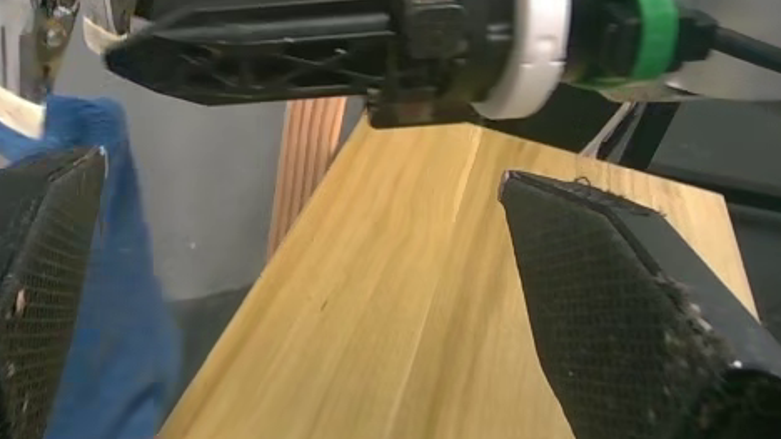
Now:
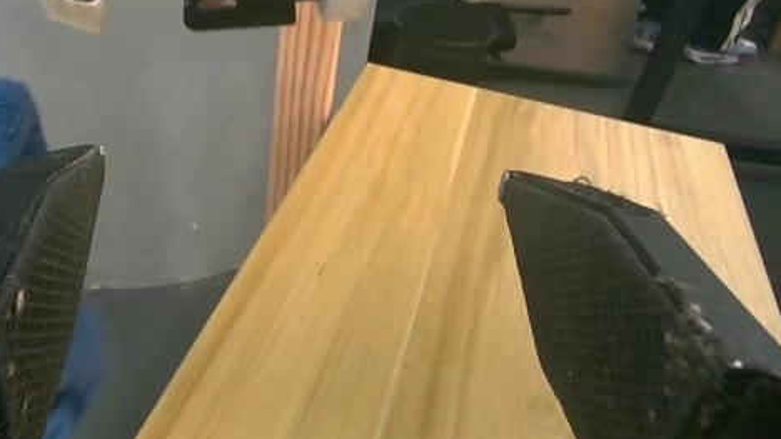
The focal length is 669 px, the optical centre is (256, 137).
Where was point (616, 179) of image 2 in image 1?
hidden
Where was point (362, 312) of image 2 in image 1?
[363, 350]
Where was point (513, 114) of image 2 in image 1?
[516, 154]
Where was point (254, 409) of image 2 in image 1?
out of view
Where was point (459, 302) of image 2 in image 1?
[458, 344]
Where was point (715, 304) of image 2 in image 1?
on the gripper
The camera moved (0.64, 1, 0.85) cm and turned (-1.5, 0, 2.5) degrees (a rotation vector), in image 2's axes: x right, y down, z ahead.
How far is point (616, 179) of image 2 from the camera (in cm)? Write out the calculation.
In image 1: hidden, so can't triangulate
Depth by eye ≈ 45.8 cm
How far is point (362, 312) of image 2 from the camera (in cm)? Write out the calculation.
In image 1: (363, 350)
Lens distortion: small
Corrected for the turn = (363, 350) rotated by (1.5, 0, -2.5) degrees = (371, 326)
Parallax in y = 326 - 312 = 14 px
Pixels from centre = 326 - 137 = 189 px
Depth = (focal length · move down - pixels from centre · move ahead) / parallax = (669 · 1 - 189 · 0.85) / 14 = (669 - 160.65) / 14 = 508.35 / 14 = 36.3 cm
